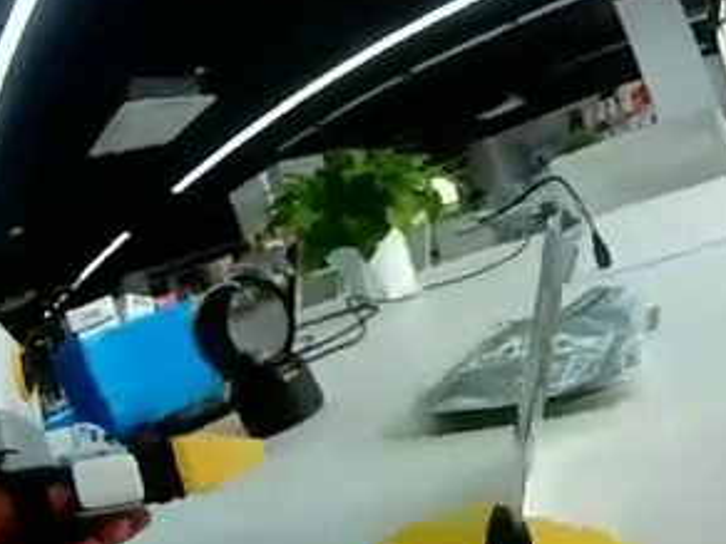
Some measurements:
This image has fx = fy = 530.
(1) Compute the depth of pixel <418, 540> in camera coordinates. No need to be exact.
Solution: 9 cm
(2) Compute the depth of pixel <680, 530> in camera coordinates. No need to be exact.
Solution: 13 cm
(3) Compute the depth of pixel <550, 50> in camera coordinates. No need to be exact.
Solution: 497 cm
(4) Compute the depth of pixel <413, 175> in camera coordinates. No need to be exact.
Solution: 99 cm
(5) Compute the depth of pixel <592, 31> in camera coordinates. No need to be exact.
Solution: 474 cm
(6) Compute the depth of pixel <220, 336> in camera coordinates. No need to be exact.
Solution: 44 cm
